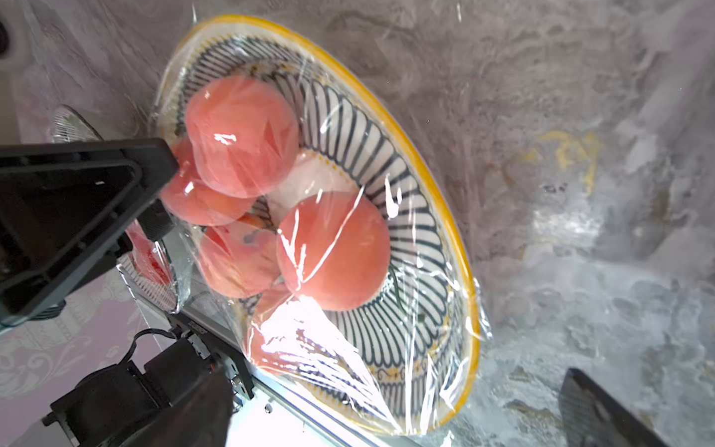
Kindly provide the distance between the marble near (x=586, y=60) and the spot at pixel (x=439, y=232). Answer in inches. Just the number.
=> 2.7
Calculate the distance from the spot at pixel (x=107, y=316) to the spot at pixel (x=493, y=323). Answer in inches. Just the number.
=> 30.5
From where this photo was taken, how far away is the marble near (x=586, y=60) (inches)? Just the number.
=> 3.5
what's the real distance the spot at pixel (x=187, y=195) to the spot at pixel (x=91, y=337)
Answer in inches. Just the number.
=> 26.9
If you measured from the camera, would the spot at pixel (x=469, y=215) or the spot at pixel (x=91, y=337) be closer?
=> spot at pixel (x=469, y=215)
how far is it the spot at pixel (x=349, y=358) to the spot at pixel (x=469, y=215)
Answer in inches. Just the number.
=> 4.3
